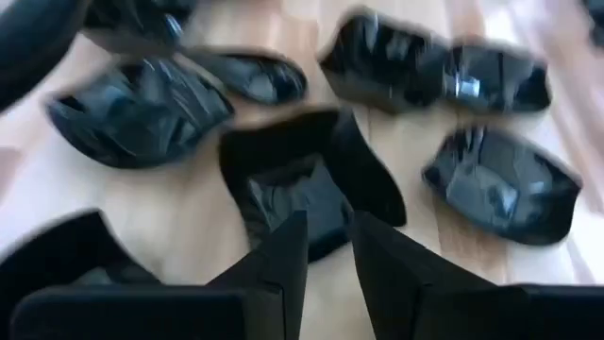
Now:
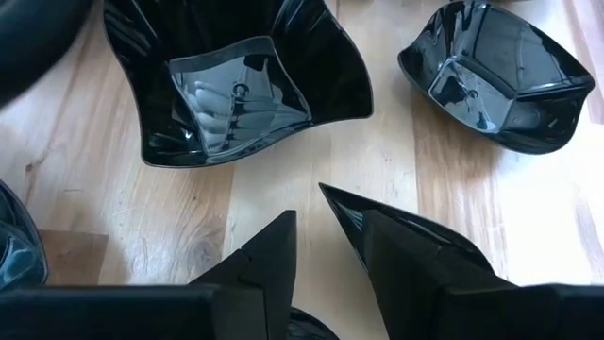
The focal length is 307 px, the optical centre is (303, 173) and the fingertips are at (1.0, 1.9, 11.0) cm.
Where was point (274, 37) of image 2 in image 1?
[324, 154]
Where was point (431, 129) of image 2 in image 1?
[452, 224]
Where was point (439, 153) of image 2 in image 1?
[460, 243]
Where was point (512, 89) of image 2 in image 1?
[515, 191]
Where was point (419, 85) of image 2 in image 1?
[439, 193]
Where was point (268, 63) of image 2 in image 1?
[320, 174]
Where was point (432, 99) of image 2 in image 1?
[451, 202]
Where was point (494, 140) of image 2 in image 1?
[503, 233]
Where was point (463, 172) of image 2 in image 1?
[482, 259]
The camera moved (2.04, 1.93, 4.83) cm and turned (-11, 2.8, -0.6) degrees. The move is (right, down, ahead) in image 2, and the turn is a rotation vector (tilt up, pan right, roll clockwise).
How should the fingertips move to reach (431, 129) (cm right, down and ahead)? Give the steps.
Match in image 1: (452, 224)
Lens distortion: small
With the camera's turn undone = (452, 224) rotated by (11, -2.8, 0.6) degrees = (432, 166)
Shift in y = 166 - 129 = 37 px
Pixels from centre = 166 - 173 = -7 px
Depth = (focal length * move down - pixels from centre * move ahead) / shift = (307 * 1.93 - (-7) * 4.83) / 37 = (592.51 - (-33.81)) / 37 = 626.32 / 37 = 16.9 cm
Right of the camera = (x - centre x) * depth / focal length = (431 - 303) * 16.9 / 307 = 7.0 cm
Down from the camera = (y - centre y) * depth / focal length = (129 - 173) * 16.9 / 307 = -2.4 cm
Offset = (right, down, depth) - fingertips = (7.0, -2.4, 16.9) - (1.0, 1.9, 11.0) = (6.0, -4.3, 5.9) cm
Between the fingers? no
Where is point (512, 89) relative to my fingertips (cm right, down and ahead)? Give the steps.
Match in image 1: (515, 191)
Lens distortion: small
With the camera's turn undone = (515, 191) rotated by (11, -2.8, 0.6) degrees = (495, 134)
Shift in y = 134 - 89 = 45 px
Pixels from centre = 134 - 173 = -39 px
Depth = (focal length * move down - pixels from centre * move ahead) / shift = (307 * 1.93 - (-39) * 4.83) / 45 = (592.51 - (-188.37)) / 45 = 780.88 / 45 = 17.4 cm
Right of the camera ~ 12.0 cm
Down from the camera ~ -4.8 cm
Offset = (right, down, depth) - fingertips = (12.0, -4.8, 17.4) - (1.0, 1.9, 11.0) = (11.0, -6.7, 6.4) cm
Between the fingers? no
